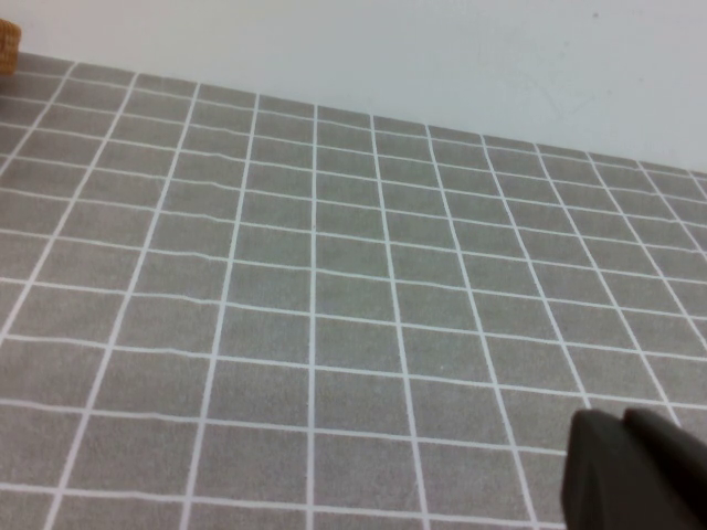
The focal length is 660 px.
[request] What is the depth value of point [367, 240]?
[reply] ~31.3 cm
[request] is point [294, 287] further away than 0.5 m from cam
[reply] no
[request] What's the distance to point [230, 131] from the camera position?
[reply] ~35.0 cm
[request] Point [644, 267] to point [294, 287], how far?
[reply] ~19.0 cm
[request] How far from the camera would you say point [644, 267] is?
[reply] ~34.6 cm
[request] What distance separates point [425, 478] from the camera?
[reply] ~22.4 cm
